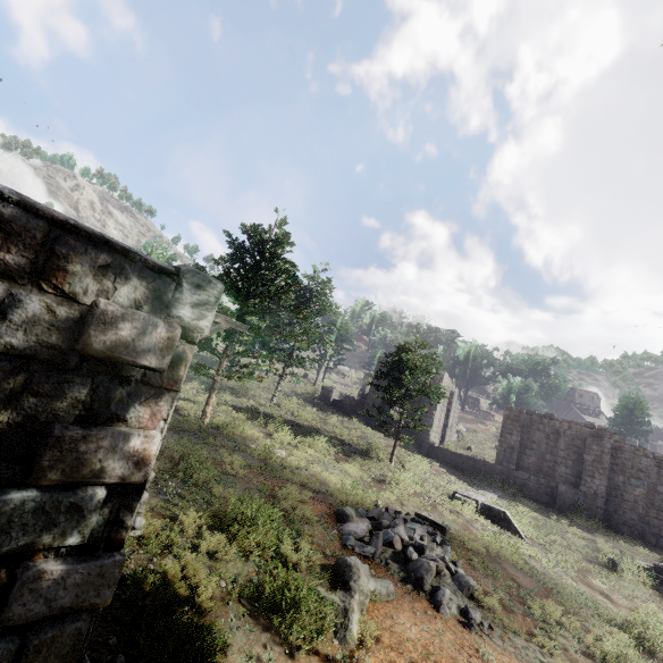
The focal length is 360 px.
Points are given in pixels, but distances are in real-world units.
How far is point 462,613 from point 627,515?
68.1ft

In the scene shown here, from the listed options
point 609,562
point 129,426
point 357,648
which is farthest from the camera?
point 609,562

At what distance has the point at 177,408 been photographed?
1827 centimetres

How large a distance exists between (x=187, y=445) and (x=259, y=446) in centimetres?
367

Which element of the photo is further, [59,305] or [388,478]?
[388,478]

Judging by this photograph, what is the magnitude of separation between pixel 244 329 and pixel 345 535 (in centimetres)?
628

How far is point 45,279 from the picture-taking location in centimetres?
219

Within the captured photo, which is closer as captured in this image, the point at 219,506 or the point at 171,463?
the point at 219,506

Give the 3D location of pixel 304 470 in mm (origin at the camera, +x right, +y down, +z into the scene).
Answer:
(-1138, 5769, 15281)

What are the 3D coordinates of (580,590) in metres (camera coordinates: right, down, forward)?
(9.03, 9.41, 13.88)

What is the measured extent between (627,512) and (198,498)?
2620cm

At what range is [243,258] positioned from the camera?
18122mm

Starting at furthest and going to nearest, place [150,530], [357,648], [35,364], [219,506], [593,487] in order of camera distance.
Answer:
[593,487]
[219,506]
[150,530]
[357,648]
[35,364]

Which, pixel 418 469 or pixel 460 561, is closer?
pixel 460 561

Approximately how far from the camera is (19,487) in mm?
2209

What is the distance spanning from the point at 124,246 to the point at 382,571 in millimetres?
9665

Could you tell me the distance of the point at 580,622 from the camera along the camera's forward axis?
424 inches

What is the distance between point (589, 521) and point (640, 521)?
3.31 meters

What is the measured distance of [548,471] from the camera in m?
25.6

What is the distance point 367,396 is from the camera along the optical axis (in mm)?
32605

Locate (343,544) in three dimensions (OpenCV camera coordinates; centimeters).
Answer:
(29, 559, 977)

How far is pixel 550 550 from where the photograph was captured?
17.2 m

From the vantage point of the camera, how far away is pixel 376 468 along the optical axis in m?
19.4
